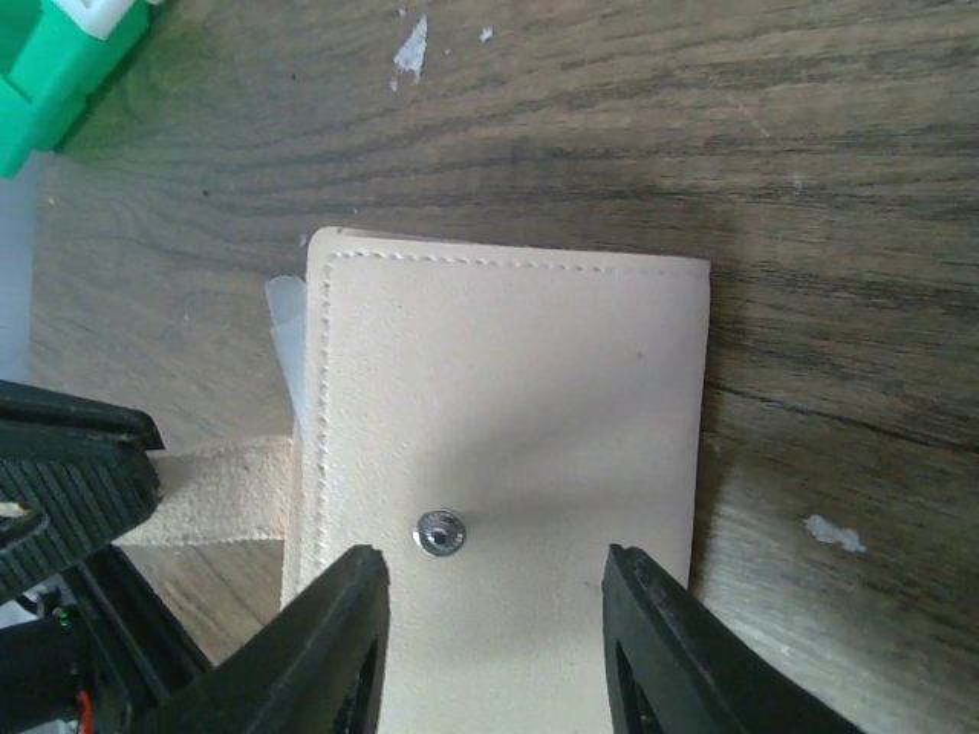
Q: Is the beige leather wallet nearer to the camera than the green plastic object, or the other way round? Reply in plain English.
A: Going with the beige leather wallet.
